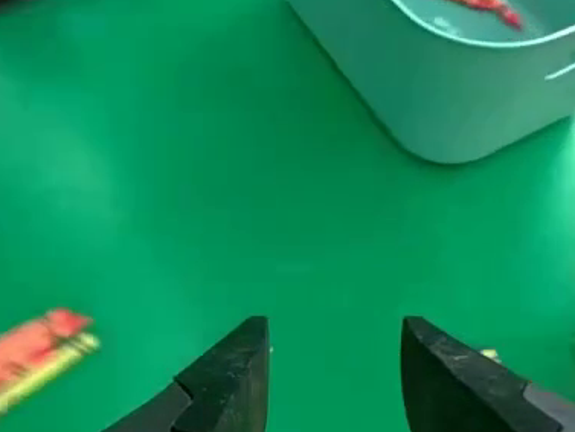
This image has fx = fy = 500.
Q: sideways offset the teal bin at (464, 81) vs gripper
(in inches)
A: right by 2.8 in
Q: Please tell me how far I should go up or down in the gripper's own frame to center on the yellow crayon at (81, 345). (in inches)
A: down by 3.7 in
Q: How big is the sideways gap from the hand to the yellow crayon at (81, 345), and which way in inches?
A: left by 5.4 in
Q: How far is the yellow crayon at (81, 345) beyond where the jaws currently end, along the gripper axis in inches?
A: 6.2 in
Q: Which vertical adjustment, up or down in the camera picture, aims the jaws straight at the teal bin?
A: up
